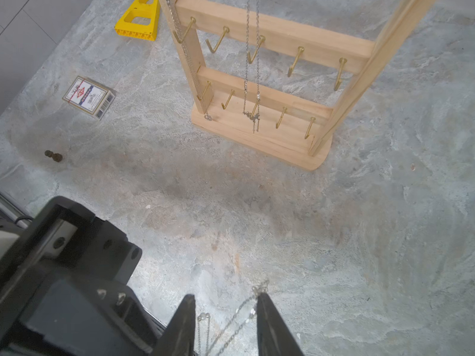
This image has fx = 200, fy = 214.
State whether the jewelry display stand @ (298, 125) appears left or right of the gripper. right
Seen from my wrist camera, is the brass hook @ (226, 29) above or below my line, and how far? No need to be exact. 5 inches up
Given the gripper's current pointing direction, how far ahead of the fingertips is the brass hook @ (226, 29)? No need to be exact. 8 inches
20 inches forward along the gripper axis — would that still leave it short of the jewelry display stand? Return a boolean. false
